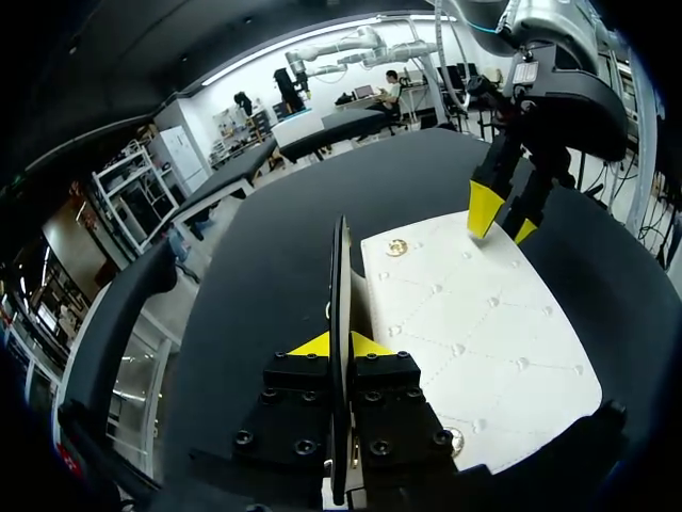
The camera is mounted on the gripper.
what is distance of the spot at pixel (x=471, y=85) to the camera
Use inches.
Depth: 3.9 inches.

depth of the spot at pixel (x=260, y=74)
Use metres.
The depth is 3.720 metres.

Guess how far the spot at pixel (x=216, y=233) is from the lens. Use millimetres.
Its depth is about 2887 millimetres.

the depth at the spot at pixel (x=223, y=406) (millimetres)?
I'd say 177 millimetres.

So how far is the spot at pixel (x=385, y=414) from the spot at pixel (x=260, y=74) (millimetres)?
Close to 5857 millimetres.

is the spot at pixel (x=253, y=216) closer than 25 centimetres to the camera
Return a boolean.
False

